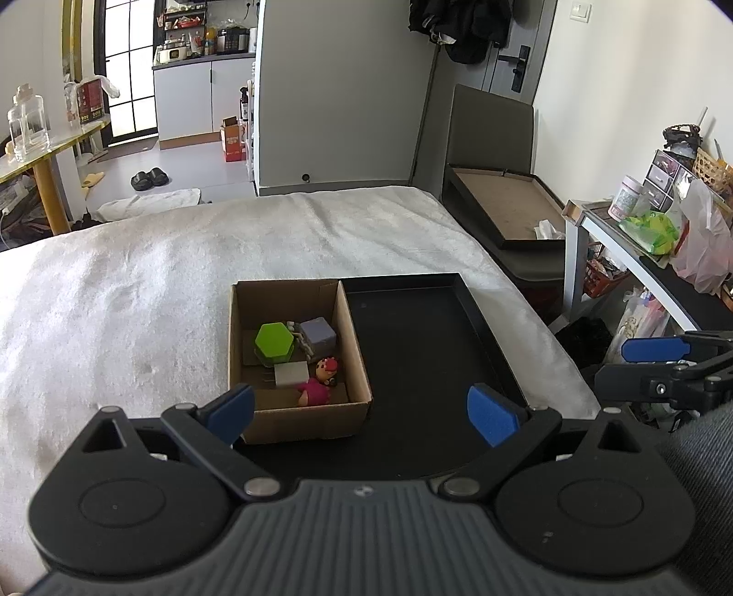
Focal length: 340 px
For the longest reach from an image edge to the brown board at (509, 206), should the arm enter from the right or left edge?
left
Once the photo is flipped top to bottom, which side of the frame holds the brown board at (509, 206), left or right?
right
